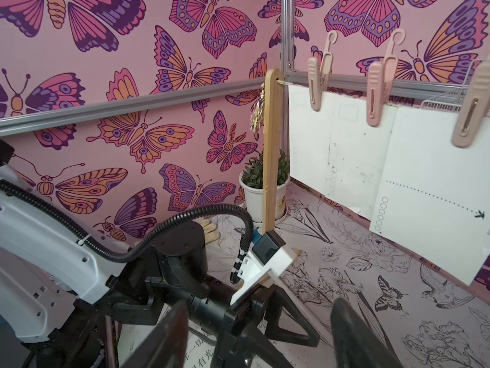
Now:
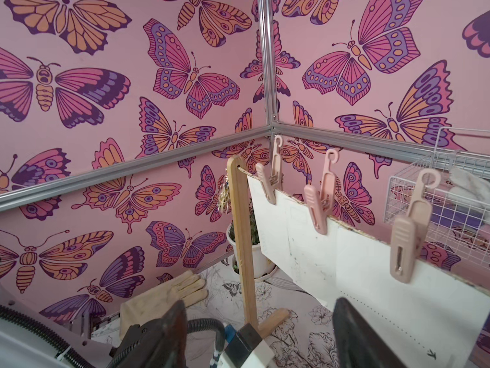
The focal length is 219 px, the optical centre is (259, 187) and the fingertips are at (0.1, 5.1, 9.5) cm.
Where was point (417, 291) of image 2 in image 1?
[477, 152]
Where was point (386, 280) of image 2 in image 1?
[441, 153]
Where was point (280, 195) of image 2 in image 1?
[329, 95]
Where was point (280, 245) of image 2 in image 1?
[316, 157]
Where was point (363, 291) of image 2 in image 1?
[411, 174]
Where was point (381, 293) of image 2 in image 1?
[431, 170]
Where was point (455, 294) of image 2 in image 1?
out of view
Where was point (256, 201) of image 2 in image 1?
[295, 115]
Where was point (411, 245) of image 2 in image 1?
[488, 95]
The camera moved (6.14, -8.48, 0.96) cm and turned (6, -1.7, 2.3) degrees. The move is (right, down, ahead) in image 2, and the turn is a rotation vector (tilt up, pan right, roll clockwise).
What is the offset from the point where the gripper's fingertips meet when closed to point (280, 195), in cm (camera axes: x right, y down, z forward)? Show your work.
Same point in image 1: (329, 95)
Lens distortion: small, but non-square pixels can throw off triangulation
Estimated depth ~ 25.6 cm
Right of the camera = (x - centre x) * depth / focal length = (280 - 259) * 25.6 / 219 = 2.5 cm
Down from the camera = (y - centre y) * depth / focal length = (195 - 187) * 25.6 / 219 = 0.9 cm
Offset = (right, down, depth) - fingertips = (2.5, 0.9, 25.6) - (0.1, 5.1, 9.5) = (2.4, -4.2, 16.1) cm
Between the fingers? no
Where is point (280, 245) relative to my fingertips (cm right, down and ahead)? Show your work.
Same point in image 1: (316, 157)
Lens distortion: small, but non-square pixels can throw off triangulation
Estimated depth ~ 30.6 cm
Right of the camera ~ 2.9 cm
Down from the camera ~ 7.6 cm
Offset = (right, down, depth) - fingertips = (2.9, 7.6, 30.6) - (0.1, 5.1, 9.5) = (2.8, 2.5, 21.1) cm
Between the fingers? no
